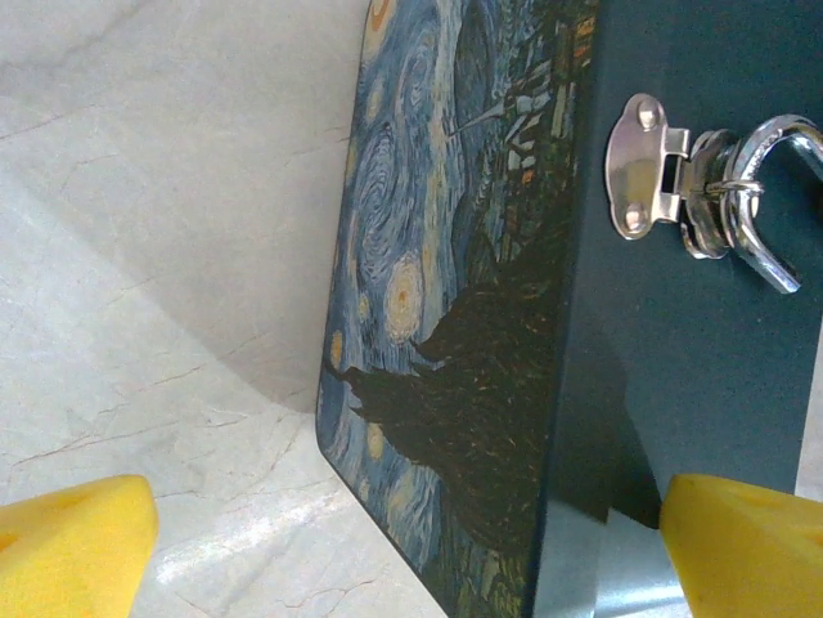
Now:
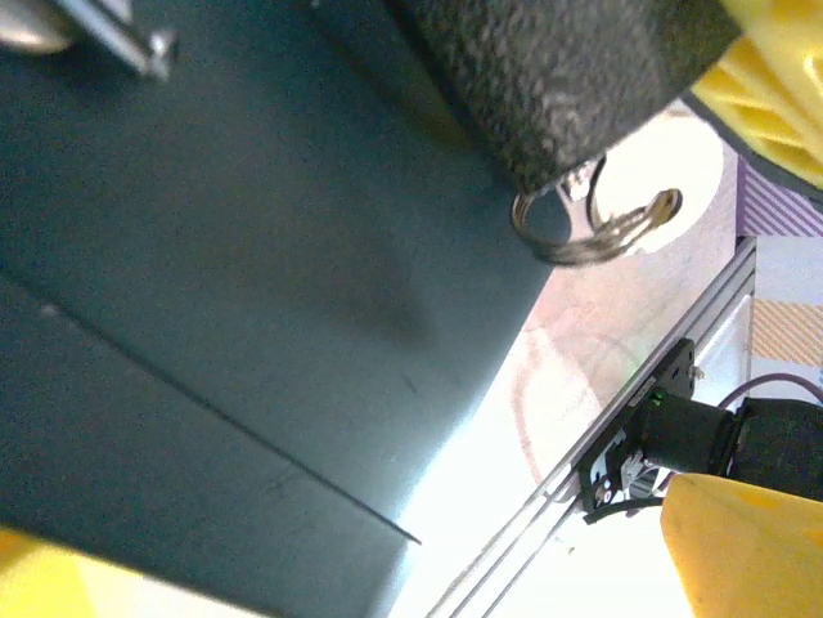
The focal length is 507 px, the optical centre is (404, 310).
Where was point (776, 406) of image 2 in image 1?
out of view
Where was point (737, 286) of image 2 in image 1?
out of view
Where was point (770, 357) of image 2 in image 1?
out of view
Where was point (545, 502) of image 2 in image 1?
out of view
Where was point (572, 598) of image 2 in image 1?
out of view
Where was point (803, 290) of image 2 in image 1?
out of view
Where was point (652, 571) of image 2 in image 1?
out of view
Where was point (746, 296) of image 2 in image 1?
out of view
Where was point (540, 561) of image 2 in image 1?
out of view
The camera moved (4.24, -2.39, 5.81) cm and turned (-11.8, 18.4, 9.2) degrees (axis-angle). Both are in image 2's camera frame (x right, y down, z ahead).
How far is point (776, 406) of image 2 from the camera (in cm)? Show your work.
Same point in image 1: out of view, so can't triangulate
Depth by eye ≈ 36.1 cm
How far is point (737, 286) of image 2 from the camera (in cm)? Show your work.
Same point in image 1: out of view, so can't triangulate
Depth by eye ≈ 58.6 cm
